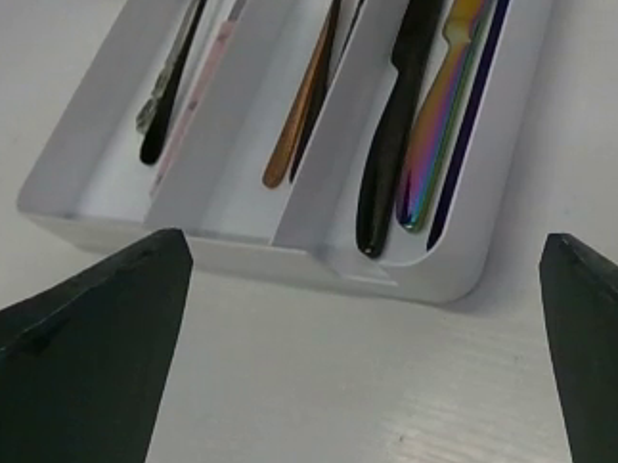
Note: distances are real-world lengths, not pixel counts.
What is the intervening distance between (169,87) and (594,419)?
0.368 m

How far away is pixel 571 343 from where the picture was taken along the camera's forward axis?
12.5cm

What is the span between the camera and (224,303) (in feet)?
1.169

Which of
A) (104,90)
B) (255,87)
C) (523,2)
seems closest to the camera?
(523,2)

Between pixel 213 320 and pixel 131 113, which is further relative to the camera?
pixel 131 113

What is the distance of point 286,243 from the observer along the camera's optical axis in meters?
0.317

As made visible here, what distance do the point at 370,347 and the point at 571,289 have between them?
184 mm

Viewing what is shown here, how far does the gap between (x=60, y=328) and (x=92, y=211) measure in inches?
13.82

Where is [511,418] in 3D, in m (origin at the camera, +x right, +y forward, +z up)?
(0.070, 0.260, -0.064)

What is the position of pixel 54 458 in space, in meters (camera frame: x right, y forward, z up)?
(-0.031, 0.101, -0.028)

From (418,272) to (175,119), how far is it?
8.57 inches

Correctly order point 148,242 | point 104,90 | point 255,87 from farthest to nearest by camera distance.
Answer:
point 104,90
point 255,87
point 148,242

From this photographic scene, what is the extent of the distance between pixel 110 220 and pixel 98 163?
4.5 cm

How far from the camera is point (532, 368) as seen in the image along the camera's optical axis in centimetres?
26.4

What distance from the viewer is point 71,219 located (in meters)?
0.403

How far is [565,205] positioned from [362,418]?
0.112 meters

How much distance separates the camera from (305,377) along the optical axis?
0.314 m

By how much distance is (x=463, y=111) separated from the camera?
32.2 cm

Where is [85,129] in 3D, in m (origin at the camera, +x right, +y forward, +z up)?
(-0.129, 0.446, 0.060)

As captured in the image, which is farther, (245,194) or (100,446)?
(245,194)

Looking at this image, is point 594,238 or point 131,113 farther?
point 131,113

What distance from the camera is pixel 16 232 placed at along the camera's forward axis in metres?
0.475

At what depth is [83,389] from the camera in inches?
4.28
